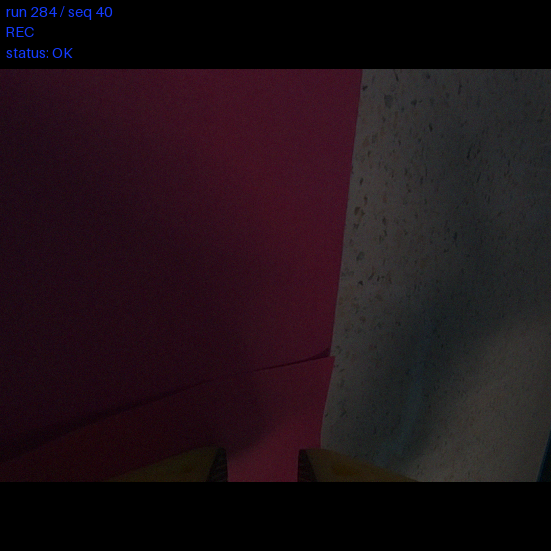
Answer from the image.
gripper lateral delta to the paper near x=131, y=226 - 22 mm to the left
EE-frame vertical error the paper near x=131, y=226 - 56 mm up
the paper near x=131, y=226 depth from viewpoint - 68 mm
